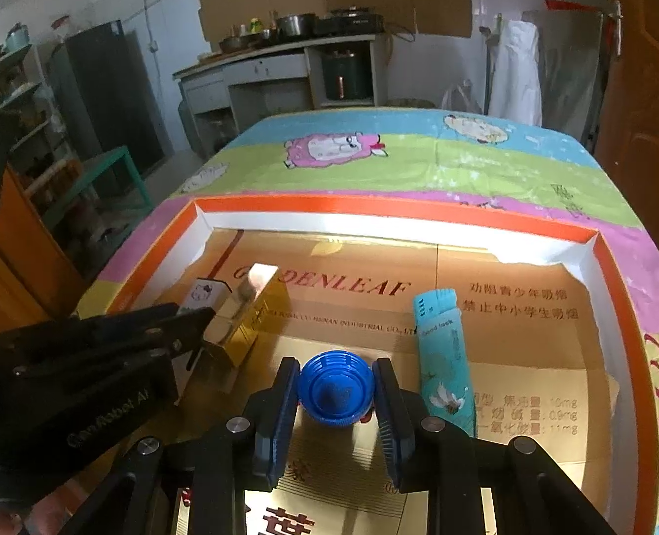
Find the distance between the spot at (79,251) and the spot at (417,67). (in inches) Somewhere around 87.6in.
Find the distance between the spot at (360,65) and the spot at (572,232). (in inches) Somewhere around 60.5in.
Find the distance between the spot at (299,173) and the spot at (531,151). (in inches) Somewhere around 11.1in.
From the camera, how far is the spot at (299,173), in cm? Looks like 29.5cm.
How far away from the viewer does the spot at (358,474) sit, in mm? Around 103mm.
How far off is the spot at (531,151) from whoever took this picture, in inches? It's 11.6in away.
